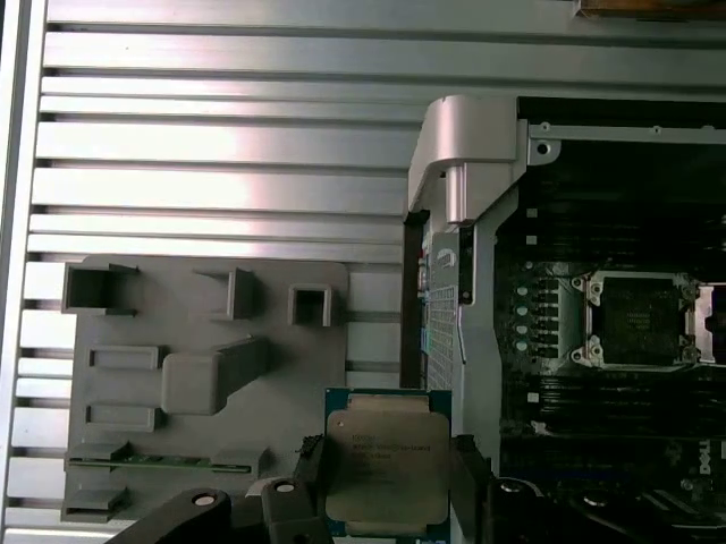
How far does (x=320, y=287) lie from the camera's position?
0.322m

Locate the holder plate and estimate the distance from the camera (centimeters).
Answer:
(205, 329), 35.9 centimeters

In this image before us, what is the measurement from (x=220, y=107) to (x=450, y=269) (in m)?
0.270

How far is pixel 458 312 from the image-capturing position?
0.687ft

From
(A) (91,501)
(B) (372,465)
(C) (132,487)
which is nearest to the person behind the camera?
(B) (372,465)

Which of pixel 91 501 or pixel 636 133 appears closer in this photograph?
pixel 636 133

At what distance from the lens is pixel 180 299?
1.186 feet

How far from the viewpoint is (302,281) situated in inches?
14.24

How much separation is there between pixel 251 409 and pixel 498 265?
223 mm

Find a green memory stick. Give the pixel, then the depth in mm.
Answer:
[160,460], 343 mm

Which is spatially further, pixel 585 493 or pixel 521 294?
pixel 521 294

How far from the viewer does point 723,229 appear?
33.1cm

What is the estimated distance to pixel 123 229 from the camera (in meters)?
0.373

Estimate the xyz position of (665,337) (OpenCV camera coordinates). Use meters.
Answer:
(0.230, 0.046, 0.336)

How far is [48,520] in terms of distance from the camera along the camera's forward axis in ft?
1.171

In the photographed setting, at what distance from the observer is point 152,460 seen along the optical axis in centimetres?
34.1

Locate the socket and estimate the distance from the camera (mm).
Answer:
(635, 323), 338 mm

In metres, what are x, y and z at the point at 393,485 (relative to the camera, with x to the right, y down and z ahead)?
(0.011, 0.071, 0.153)

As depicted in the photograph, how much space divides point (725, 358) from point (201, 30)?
1.600ft

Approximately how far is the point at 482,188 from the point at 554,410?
0.692 ft

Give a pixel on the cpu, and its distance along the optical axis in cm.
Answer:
[386,459], 15.3 cm
